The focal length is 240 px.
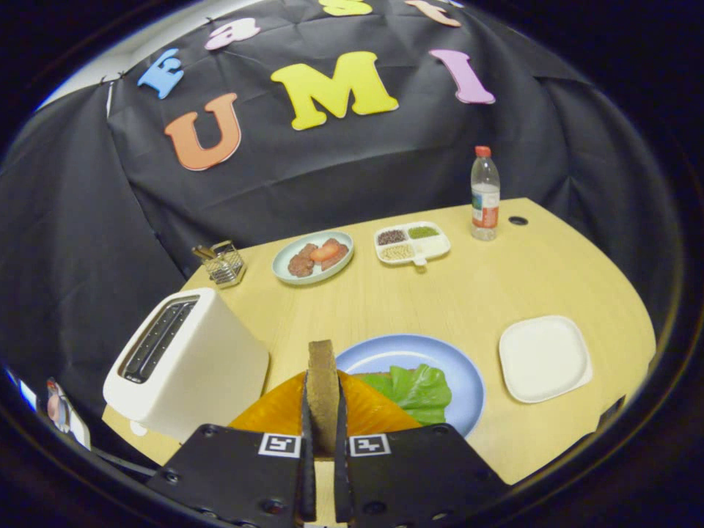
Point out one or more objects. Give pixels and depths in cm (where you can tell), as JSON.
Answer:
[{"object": "white plate", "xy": [545, 358]}, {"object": "bottle", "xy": [485, 192], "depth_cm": 41.1}, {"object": "table", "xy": [442, 293], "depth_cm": 37.5}, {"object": "toaster", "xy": [185, 363], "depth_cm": 15.4}]

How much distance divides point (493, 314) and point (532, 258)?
8.03 inches

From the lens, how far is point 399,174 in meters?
0.71

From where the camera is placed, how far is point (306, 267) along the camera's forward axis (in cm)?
52.1

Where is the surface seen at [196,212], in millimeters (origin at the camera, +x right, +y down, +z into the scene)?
(-579, -229, 727)

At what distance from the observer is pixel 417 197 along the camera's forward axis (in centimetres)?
75.9

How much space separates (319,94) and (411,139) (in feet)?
1.13

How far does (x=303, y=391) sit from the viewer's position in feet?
0.35

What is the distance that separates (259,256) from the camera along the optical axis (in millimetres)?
664

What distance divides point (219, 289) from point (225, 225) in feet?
1.14

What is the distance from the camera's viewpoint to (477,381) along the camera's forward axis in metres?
0.20

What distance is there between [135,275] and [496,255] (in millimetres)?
1139

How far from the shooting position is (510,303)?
0.31 metres

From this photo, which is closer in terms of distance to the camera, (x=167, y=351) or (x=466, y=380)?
(x=167, y=351)

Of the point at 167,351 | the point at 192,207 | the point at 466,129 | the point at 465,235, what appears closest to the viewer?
the point at 167,351

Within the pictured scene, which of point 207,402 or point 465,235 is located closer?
point 207,402

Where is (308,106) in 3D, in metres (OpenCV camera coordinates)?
(-0.123, -0.576, 0.577)

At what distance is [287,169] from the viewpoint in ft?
2.26
